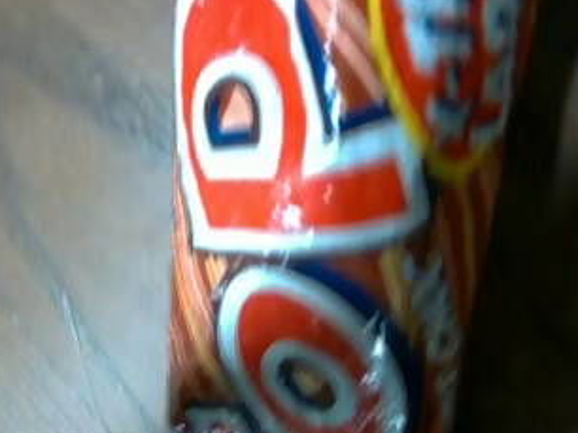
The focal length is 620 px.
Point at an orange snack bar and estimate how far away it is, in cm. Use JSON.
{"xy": [350, 42], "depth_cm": 5.3}
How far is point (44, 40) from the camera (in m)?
0.10
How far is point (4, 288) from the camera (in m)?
0.14
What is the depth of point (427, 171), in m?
0.06
